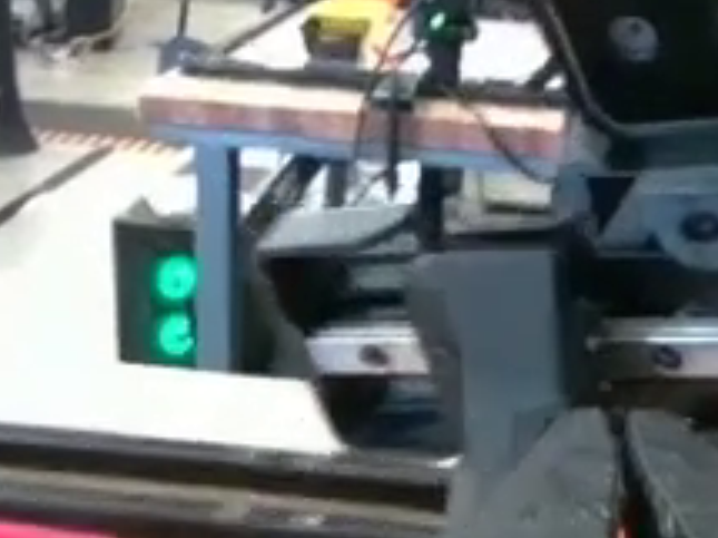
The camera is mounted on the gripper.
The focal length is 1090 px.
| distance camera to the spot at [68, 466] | 23.7 inches. |
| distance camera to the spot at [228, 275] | 67.0 inches. |
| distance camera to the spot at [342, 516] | 21.8 inches. |
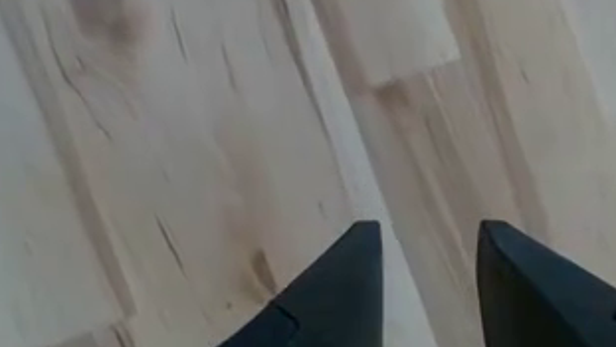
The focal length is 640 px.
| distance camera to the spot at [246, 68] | 8.6 inches. |
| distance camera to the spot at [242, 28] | 8.6 inches. |
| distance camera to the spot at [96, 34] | 8.4 inches. |
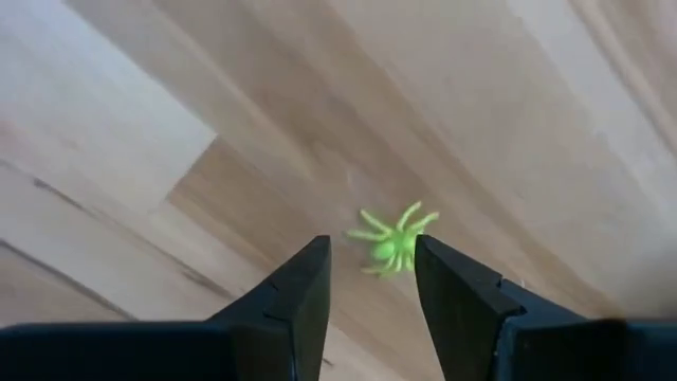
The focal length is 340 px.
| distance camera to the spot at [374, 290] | 5.4 inches. |
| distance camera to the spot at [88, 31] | 3.8 inches. |
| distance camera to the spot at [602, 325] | 1.6 inches. |
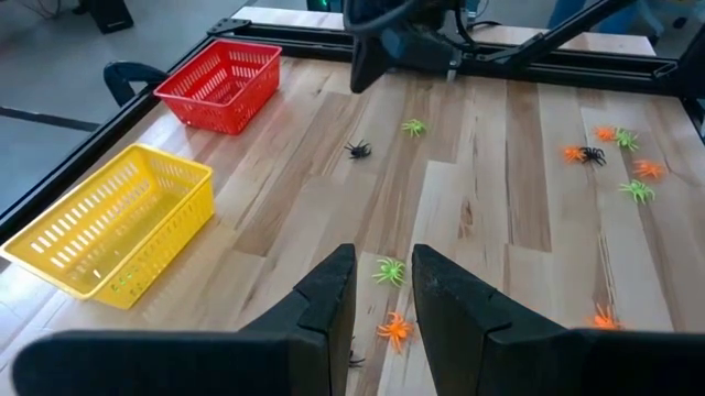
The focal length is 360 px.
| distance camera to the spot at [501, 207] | 14.9 inches. |
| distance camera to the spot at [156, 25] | 110.6 inches. |
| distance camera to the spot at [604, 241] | 13.6 inches. |
